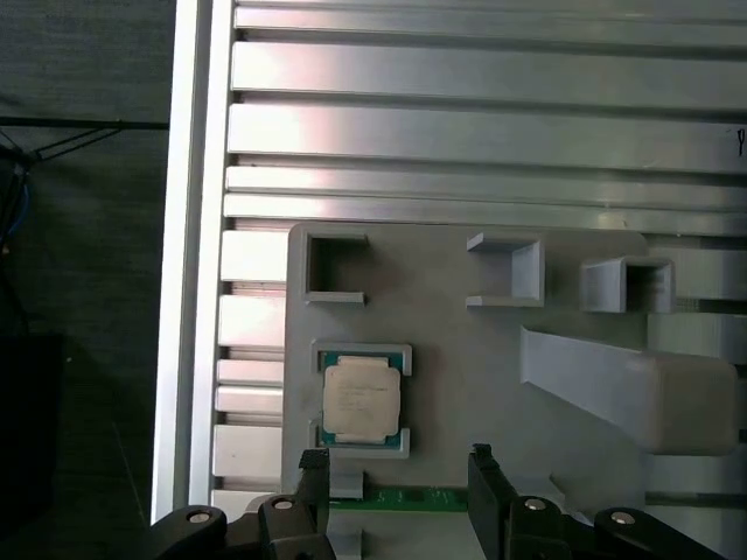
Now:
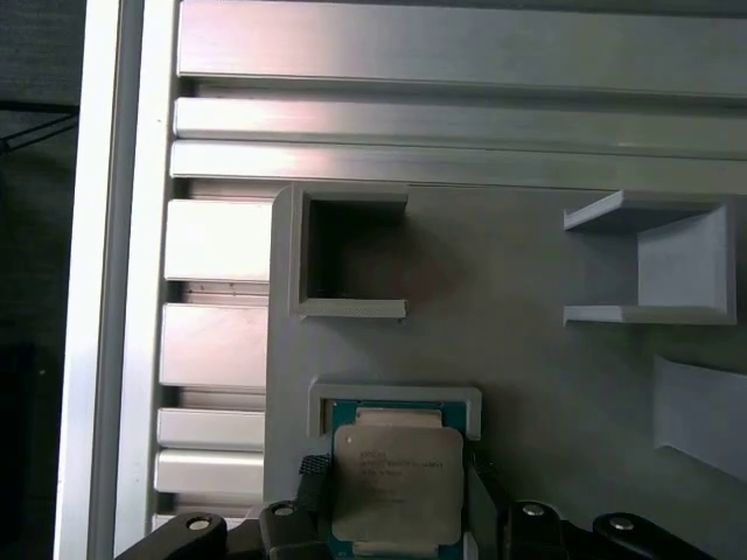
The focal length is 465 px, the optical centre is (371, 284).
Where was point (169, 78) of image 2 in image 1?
[223, 154]
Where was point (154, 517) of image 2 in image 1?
[215, 426]
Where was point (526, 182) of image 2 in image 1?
[446, 220]
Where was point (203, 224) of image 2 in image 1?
[245, 246]
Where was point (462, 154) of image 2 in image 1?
[406, 202]
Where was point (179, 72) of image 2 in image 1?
[228, 150]
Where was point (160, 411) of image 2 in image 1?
[219, 361]
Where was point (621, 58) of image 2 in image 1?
[506, 142]
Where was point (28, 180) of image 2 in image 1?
[55, 186]
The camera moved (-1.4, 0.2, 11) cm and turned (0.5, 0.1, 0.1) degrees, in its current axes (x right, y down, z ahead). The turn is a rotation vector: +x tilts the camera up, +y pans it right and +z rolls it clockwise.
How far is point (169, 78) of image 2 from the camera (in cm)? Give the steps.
Match in image 1: (223, 154)
Lens distortion: small
With the camera's turn undone = (223, 154) rotated by (-0.5, -0.1, -0.1) degrees = (222, 159)
Parallax in y = 159 − 78 = 81 px
Pixels from centre = 159 − 284 = -125 px
Depth = (focal length × move down − pixels from centre × move ahead) ÷ parallax = (465 × 0.2 − (-125) × 11) ÷ 81 = (93 − (-1375)) ÷ 81 = 1468 ÷ 81 = 18.1 cm
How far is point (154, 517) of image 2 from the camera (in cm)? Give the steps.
Match in image 1: (215, 426)
Lens distortion: small
With the camera's turn undone = (215, 426) rotated by (-0.5, -0.1, -0.1) degrees = (214, 431)
Parallax in y = 431 − 517 = -86 px
Pixels from centre = 431 − 284 = 147 px
Depth = (focal length × move down − pixels from centre × move ahead) ÷ parallax = (465 × 0.2 − 147 × 11) ÷ (-86) = (93 − 1617) ÷ (-86) = -1524 ÷ (-86) = 17.7 cm
